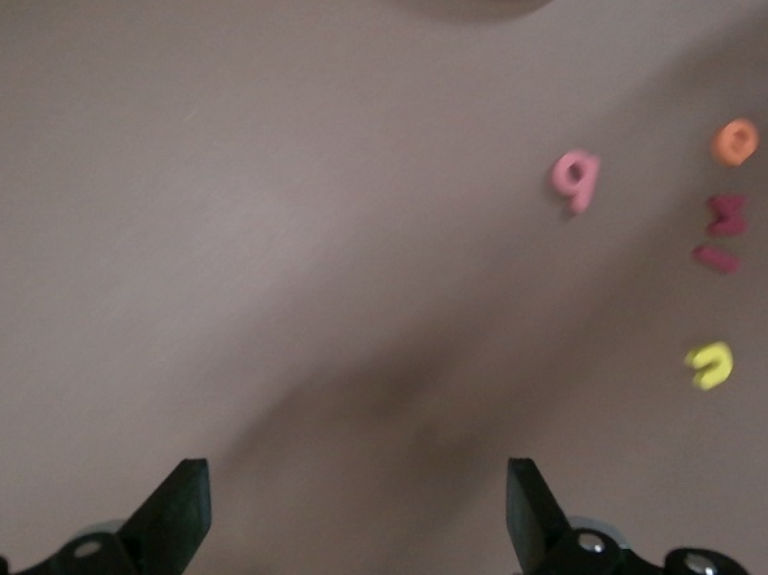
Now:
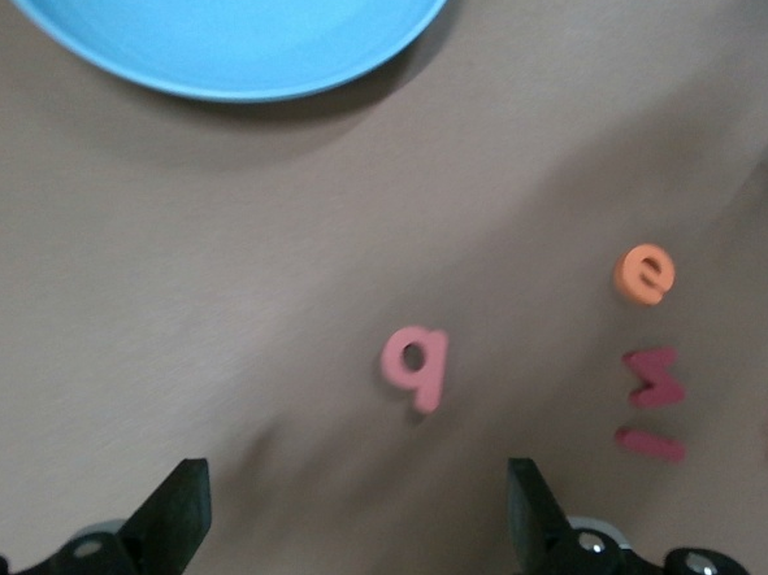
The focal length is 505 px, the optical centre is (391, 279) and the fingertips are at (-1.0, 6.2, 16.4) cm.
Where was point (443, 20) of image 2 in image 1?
out of view
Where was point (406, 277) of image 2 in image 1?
[576, 115]
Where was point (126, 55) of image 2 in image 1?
out of view
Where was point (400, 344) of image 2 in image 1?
[568, 161]
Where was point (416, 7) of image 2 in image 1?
out of view
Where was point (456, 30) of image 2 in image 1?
out of view
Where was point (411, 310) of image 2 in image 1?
[578, 138]
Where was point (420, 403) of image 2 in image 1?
[573, 206]
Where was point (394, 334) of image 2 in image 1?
[566, 153]
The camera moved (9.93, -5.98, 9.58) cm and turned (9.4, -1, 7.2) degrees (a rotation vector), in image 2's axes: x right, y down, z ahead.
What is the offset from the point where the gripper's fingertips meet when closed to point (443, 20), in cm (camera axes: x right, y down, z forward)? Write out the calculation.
Match in image 1: out of view, so can't triangulate
Estimated depth ~ 24.5 cm
Right of the camera ~ 2.6 cm
Down from the camera ~ -12.7 cm
From the fingertips = (right, down, depth) - fingertips = (2.6, -12.7, 24.5) - (-1.0, 6.2, 16.4) = (3.6, -18.9, 8.1) cm
Would the fingertips close on that exact spot? no
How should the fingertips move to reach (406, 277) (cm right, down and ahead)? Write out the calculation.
Match in image 1: (576, 115)
Lens distortion: small
Corrected for the turn = (576, 115) rotated by (-9.4, 1, -7.2) degrees = (562, 181)
Parallax in x = 562 - 406 = 156 px
Pixels from centre = 562 - 391 = 171 px
Depth = (focal length * move right - pixels from centre * move ahead) / parallax = (505 * 9.93 - 171 * 9.58) / 156 = (5014.65 - 1638.18) / 156 = 3376.47 / 156 = 21.6 cm
Right of the camera = (x - centre x) * depth / focal length = (406 - 391) * 21.6 / 505 = 0.6 cm
Down from the camera = (y - centre y) * depth / focal length = (277 - 279) * 21.6 / 505 = -0.1 cm
From the fingertips = (right, down, depth) - fingertips = (0.6, -0.1, 21.6) - (-1.0, 6.2, 16.4) = (1.6, -6.3, 5.2) cm
Would the fingertips close on that exact spot? no
